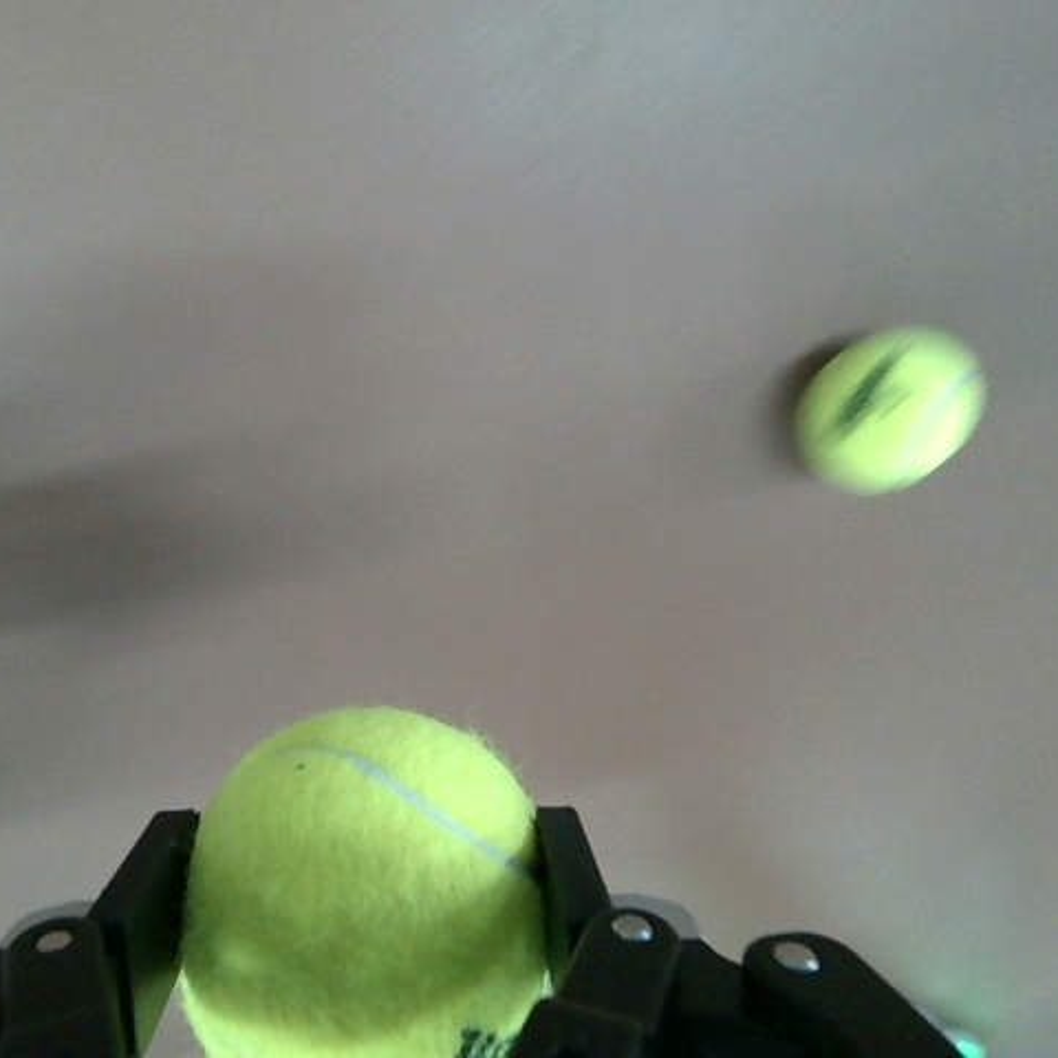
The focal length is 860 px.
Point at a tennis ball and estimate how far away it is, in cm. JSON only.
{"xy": [364, 909], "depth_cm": 12.7}
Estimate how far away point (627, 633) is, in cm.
46.8
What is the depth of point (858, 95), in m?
0.367
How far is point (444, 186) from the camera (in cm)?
37.4
